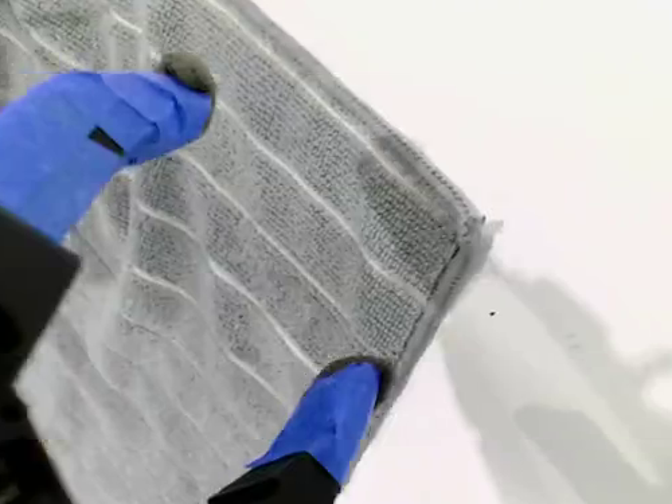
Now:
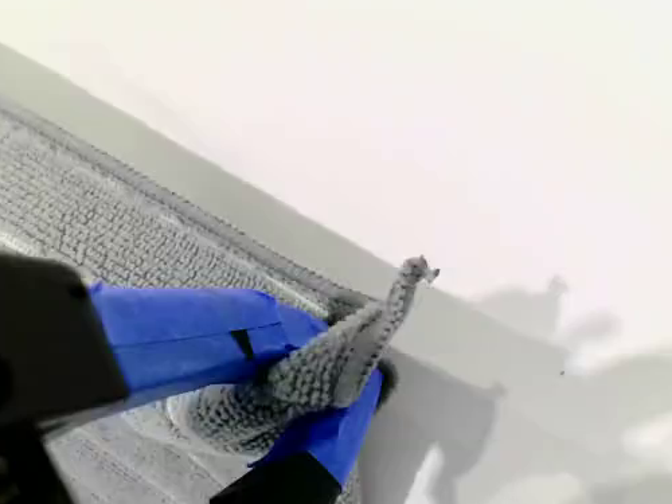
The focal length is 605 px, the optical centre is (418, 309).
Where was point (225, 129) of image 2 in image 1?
out of view
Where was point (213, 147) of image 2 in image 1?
out of view
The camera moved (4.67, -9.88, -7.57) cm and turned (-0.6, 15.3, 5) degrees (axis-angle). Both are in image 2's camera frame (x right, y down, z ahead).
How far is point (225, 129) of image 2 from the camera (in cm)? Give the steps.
Same point in image 1: out of view, so can't triangulate
Depth ≈ 17.0 cm
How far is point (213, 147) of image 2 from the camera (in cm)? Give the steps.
Same point in image 1: out of view, so can't triangulate
Depth ≈ 17.2 cm
